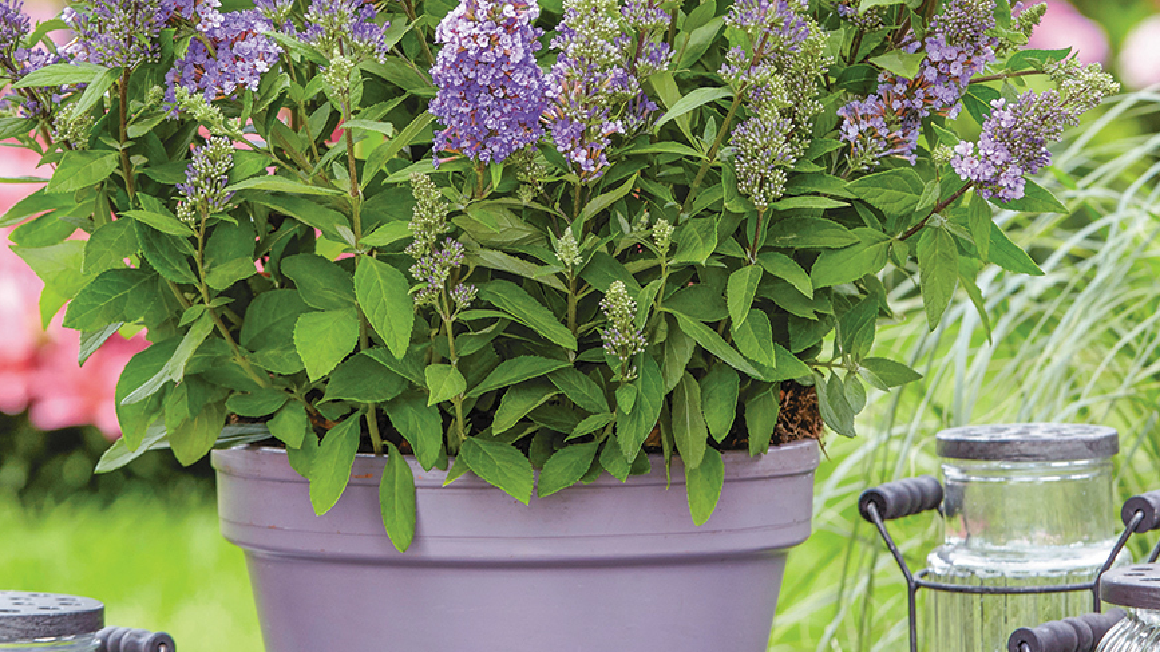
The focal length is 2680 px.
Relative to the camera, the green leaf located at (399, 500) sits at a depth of 1.2 metres.
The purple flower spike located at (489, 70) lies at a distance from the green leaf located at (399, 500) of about 0.2 metres.
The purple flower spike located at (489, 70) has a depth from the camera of 1.2 metres.
